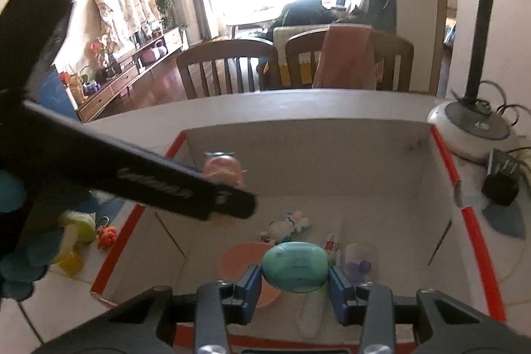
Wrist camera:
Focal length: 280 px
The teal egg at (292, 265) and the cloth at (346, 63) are 91 centimeters apart.
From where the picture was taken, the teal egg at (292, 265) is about 12 centimeters away.
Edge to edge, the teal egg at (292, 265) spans 3 centimeters.
